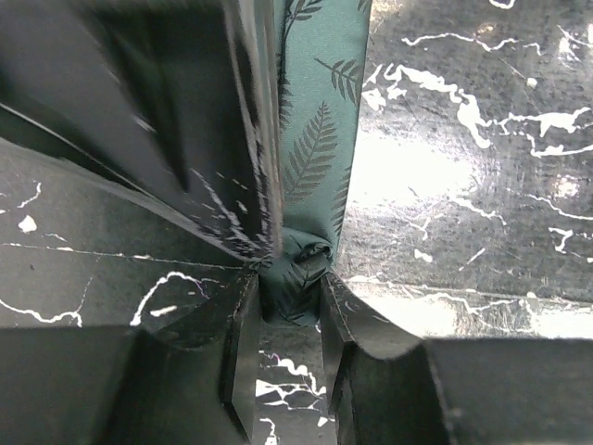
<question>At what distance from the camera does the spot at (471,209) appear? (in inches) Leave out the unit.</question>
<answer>6.2</answer>
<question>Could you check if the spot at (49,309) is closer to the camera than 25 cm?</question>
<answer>Yes.</answer>
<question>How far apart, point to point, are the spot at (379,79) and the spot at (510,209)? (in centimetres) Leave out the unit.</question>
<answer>8.0</answer>
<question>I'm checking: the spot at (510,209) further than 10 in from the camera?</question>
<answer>No.</answer>
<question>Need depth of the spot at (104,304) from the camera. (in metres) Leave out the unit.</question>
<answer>0.152</answer>
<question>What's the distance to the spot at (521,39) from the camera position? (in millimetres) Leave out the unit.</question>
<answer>149</answer>
